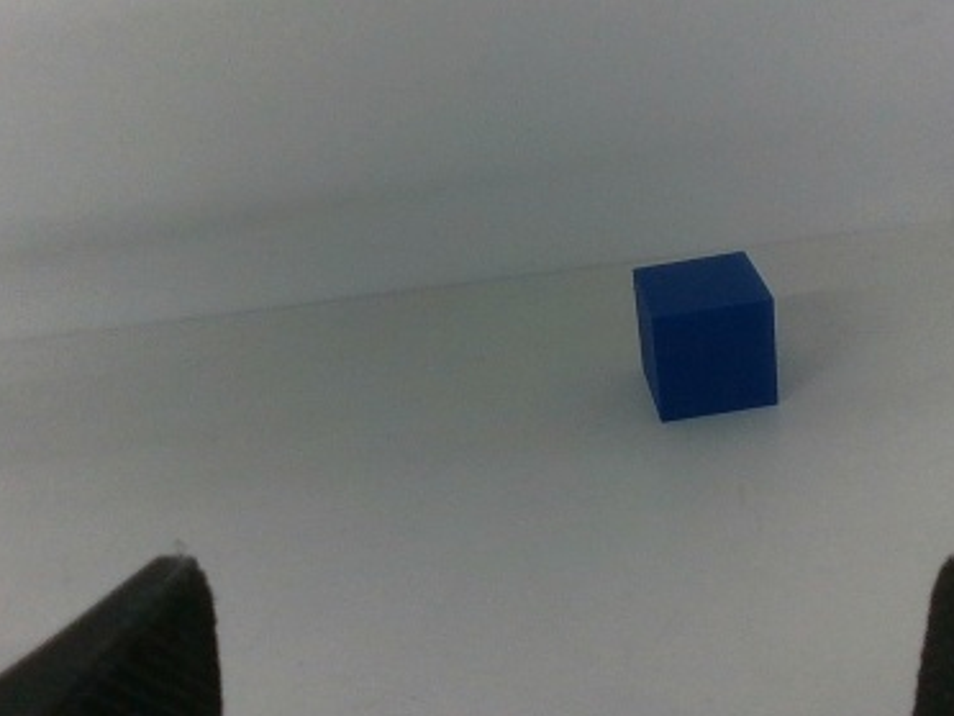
In this gripper camera view, is the blue cube at (x=703, y=301) too wide to fit between fingers that open to 10cm? Write 1 for yes and 0 for no.
Answer:
0
Horizontally speaking, does the blue cube at (x=703, y=301) need to move left or right to be in the middle of the image?
Answer:
Left.
